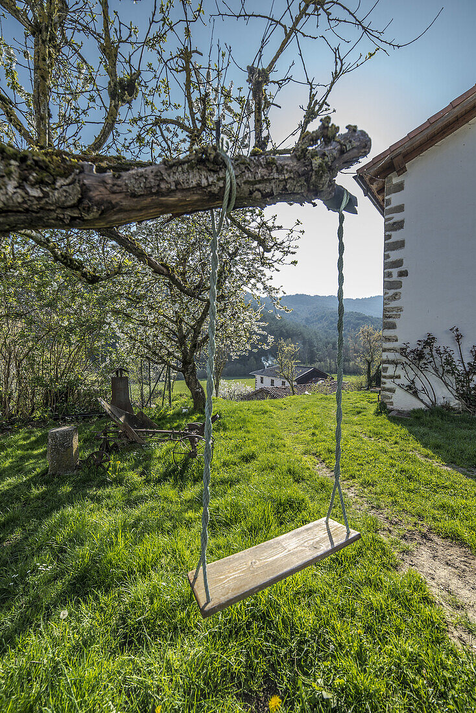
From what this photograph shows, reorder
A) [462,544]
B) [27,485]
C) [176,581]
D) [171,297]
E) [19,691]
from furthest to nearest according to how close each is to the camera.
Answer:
[171,297] > [27,485] > [462,544] > [176,581] > [19,691]

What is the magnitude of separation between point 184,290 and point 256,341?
5.41 metres

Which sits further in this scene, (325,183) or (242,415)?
(242,415)

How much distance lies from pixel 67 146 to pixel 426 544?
258 inches

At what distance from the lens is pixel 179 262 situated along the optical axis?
7.12 m

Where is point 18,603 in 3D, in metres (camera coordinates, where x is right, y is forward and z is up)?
(-1.68, 2.09, -1.89)

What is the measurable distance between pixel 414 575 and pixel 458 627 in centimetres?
37

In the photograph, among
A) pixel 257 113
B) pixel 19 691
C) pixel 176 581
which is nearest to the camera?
pixel 19 691

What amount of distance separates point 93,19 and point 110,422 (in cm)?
636

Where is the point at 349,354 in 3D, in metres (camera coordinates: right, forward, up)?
(26.17, 64.19, 0.38)

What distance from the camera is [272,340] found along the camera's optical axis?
1134 centimetres

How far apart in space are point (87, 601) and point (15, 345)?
753 cm

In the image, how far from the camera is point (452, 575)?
2.28 meters

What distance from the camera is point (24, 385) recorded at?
7.48m

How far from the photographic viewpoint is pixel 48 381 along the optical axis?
7.64 m

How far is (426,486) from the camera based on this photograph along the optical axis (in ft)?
11.8

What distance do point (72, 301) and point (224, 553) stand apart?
706 cm

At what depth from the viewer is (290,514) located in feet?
9.80

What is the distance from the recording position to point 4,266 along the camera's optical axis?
4.79 m

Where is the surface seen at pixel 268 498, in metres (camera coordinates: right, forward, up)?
(0.38, 3.33, -1.73)

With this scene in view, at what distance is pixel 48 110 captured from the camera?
3385 mm

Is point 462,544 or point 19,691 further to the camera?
point 462,544

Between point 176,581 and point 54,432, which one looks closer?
point 176,581
